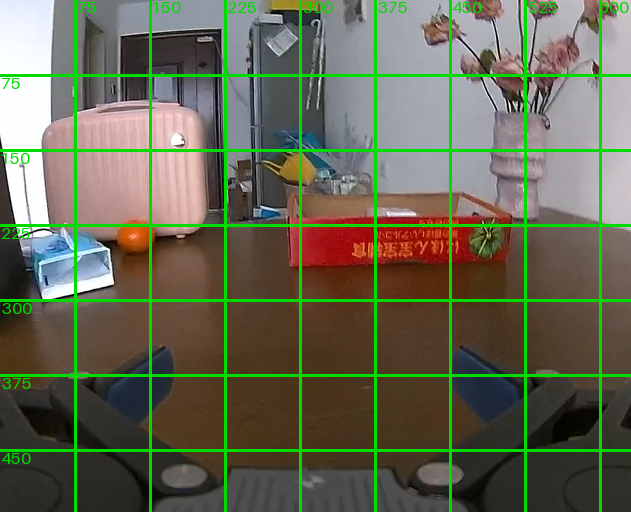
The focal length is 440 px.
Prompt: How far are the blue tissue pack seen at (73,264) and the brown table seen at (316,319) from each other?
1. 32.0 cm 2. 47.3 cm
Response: 1. 32.0 cm

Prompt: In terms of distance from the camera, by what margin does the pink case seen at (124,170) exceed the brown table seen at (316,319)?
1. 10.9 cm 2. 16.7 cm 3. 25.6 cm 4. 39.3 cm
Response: 3. 25.6 cm

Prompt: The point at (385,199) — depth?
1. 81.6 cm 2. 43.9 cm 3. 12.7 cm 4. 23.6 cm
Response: 1. 81.6 cm

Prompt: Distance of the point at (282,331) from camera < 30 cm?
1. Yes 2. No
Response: 2. No

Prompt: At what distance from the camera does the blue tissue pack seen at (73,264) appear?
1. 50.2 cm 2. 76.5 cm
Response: 1. 50.2 cm

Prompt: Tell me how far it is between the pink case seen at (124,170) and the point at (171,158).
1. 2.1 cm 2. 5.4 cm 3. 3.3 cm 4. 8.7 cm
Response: 4. 8.7 cm

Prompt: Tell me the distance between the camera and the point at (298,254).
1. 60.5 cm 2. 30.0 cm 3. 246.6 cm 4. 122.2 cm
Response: 1. 60.5 cm

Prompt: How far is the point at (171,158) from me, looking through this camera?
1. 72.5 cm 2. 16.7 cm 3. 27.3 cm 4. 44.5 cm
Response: 1. 72.5 cm

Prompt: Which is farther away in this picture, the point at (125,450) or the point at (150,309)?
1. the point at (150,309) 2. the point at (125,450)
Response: 1. the point at (150,309)

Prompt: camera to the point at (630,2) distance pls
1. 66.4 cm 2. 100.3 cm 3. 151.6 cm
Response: 1. 66.4 cm

